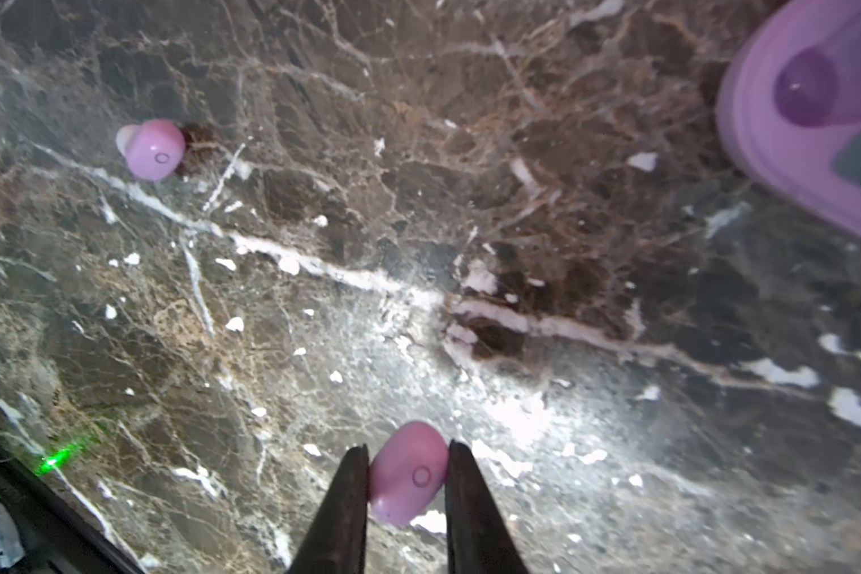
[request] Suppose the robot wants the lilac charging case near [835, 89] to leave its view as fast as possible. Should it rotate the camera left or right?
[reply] left
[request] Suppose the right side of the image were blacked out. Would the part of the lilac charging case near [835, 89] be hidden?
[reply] yes
